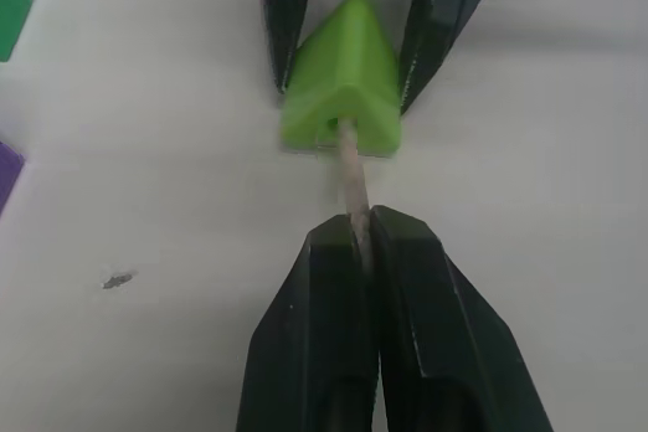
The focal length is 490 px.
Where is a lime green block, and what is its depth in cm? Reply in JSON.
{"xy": [344, 82], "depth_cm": 11.4}
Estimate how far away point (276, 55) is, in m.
0.132
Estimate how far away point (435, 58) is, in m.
0.127
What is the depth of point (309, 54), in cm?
13.2
